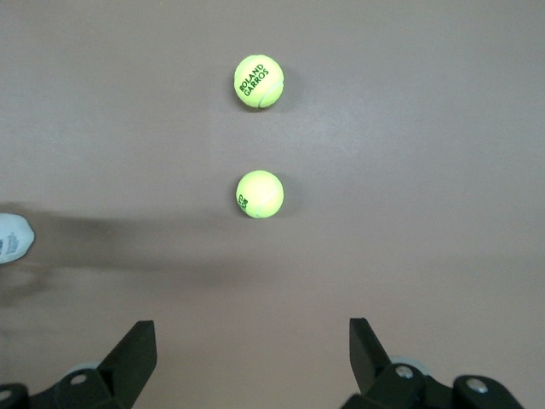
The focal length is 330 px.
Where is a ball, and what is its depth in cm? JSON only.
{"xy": [258, 76], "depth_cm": 42.5}
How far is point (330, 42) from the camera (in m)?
0.483
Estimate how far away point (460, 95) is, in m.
0.496
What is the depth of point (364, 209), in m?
0.510
